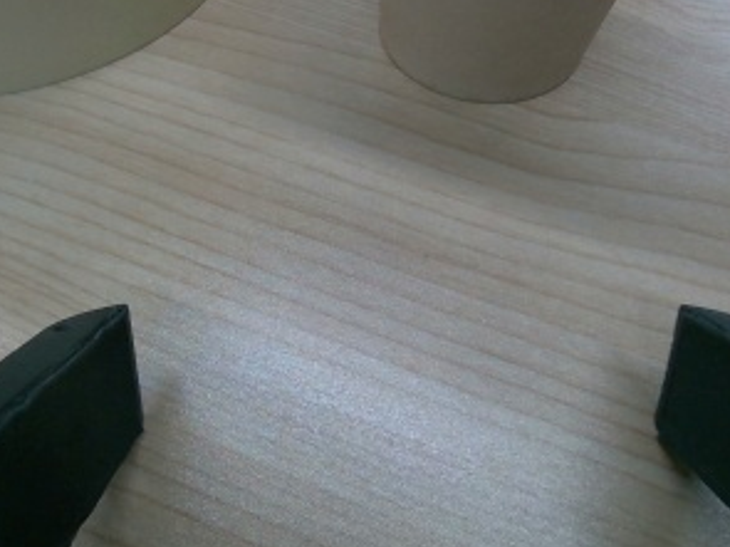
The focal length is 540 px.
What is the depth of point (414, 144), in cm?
12.7
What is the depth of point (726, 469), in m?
0.07
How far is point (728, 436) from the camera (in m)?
0.07
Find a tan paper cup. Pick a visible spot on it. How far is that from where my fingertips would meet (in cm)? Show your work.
Where the fingertips would meet: at (392, 320), depth ≈ 11.2 cm
Tan paper cup: at (491, 48), depth ≈ 11.8 cm
Ahead = object depth - fingertip depth = 11.8 - 11.2 = 0.6 cm
Right of the fingertips ≈ 2.2 cm
Down from the fingertips ≈ -6.0 cm
Total distance = sqrt(ahead^2 + right^2 + down^2) = sqrt(0.6^2 + 2.2^2 + (-6.0)^2) = 6.4 cm
